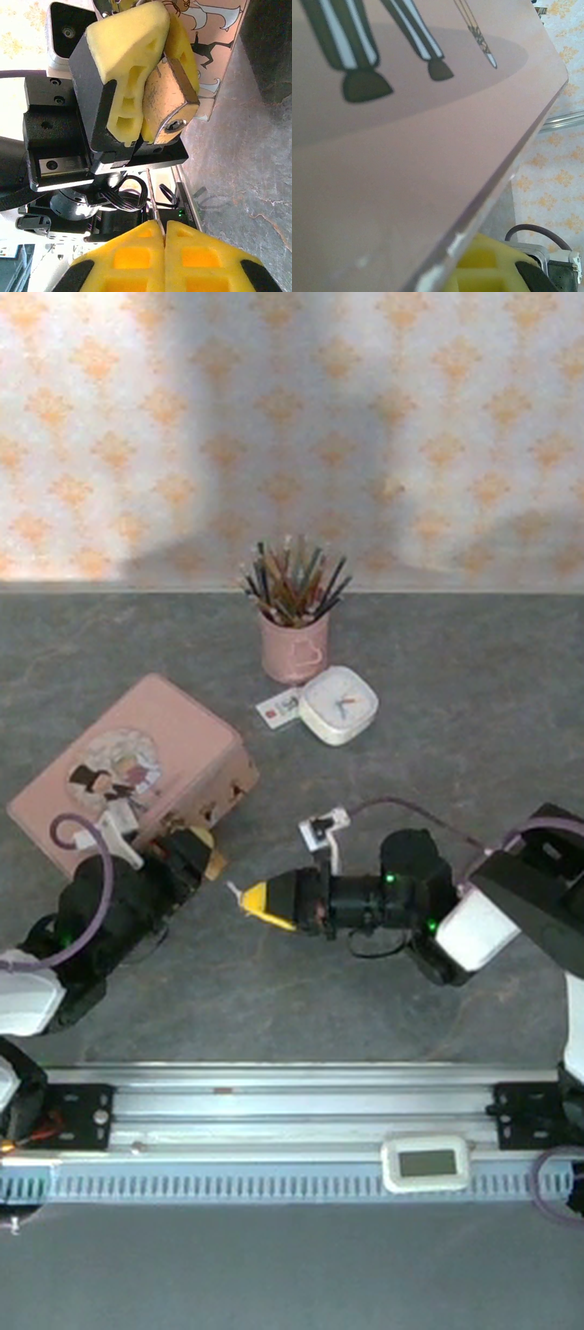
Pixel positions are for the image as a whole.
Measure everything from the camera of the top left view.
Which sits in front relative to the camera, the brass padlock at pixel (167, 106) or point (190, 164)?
brass padlock at pixel (167, 106)
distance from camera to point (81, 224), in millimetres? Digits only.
251
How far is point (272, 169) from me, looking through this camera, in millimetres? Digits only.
175
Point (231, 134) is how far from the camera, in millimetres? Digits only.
258
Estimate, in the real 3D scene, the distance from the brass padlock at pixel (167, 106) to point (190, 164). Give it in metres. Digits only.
0.339
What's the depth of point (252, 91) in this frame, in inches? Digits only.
8.6
